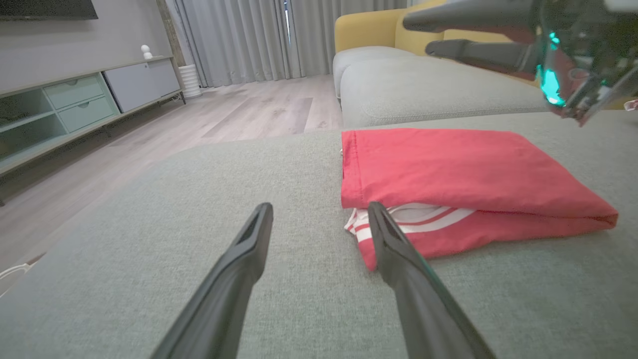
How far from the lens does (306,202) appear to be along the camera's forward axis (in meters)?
0.255

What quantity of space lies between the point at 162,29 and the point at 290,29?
152.0 cm

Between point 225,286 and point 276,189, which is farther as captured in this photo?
point 276,189

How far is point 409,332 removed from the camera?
0.067 m

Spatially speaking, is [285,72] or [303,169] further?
[285,72]

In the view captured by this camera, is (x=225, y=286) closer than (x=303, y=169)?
Yes

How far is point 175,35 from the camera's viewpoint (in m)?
2.677

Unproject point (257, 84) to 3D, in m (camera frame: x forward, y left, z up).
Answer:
(3.262, 0.828, 1.425)

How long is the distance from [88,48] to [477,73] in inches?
108.85

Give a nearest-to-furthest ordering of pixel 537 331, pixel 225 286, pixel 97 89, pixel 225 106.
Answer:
1. pixel 225 286
2. pixel 537 331
3. pixel 97 89
4. pixel 225 106

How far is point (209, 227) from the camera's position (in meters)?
0.244

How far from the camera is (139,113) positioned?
245.9cm

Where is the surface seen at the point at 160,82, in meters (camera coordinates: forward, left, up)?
(2.262, 1.506, 1.024)

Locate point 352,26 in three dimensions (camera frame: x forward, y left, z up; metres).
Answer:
(2.361, -0.326, 1.616)

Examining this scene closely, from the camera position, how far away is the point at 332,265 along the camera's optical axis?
7.52 inches

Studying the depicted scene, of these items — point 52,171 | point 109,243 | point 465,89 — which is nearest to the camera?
point 109,243

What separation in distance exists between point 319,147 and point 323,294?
24.3cm

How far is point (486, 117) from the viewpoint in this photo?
0.421 m

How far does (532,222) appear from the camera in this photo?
18.3cm

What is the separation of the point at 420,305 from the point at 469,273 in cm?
14.0

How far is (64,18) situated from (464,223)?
276.0cm

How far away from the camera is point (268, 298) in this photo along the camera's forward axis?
0.176m

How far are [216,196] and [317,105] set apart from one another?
1.895 meters
